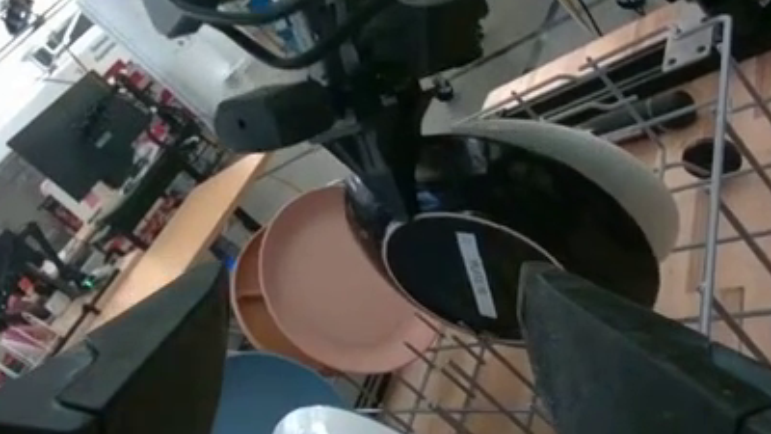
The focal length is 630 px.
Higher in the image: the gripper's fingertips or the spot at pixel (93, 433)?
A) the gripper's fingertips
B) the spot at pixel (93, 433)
A

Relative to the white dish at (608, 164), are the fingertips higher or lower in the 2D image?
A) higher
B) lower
B

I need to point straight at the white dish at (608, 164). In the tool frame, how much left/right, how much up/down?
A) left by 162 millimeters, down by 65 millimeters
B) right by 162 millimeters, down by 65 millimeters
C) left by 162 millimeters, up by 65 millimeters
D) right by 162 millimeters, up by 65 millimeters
B

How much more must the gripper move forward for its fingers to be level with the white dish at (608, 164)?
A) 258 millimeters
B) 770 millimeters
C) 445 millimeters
A

